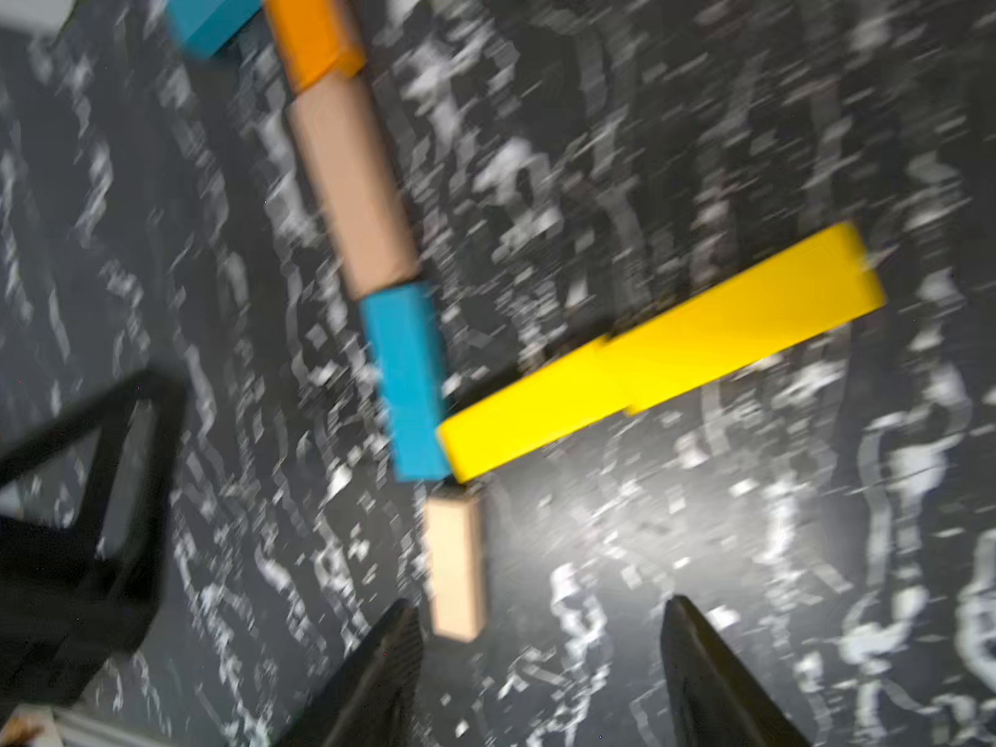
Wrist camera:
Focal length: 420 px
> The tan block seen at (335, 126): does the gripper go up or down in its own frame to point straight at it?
up
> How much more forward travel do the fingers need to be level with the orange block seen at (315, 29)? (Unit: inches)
6.5 in
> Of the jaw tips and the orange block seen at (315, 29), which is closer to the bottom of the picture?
the jaw tips
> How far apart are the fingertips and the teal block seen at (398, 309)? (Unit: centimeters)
14.9 cm
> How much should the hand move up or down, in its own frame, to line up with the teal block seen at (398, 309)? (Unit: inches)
up: 1.0 in
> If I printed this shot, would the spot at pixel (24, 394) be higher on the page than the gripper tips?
yes
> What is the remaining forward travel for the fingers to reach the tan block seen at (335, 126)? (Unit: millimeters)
155 mm
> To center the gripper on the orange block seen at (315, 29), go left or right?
left
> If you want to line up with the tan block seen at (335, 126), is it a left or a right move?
left
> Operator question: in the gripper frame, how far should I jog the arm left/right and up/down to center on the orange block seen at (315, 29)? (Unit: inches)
left: 4.1 in; up: 5.3 in
